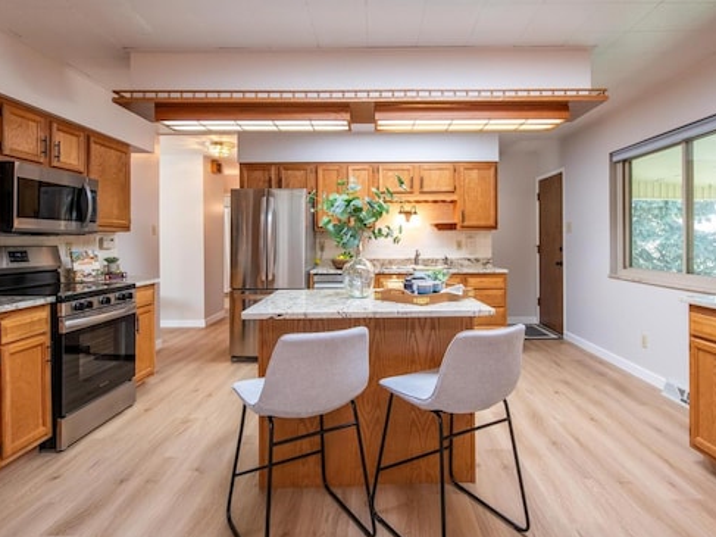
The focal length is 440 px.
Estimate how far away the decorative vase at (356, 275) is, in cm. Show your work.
Edges: (358, 257), (358, 298)
True size ≈ 22.3 cm
Size in pixels = 298 - 257 = 41 px
Distance = focal length * true size / size in pixels = 440 * 22.3 / 41 = 239.3 cm
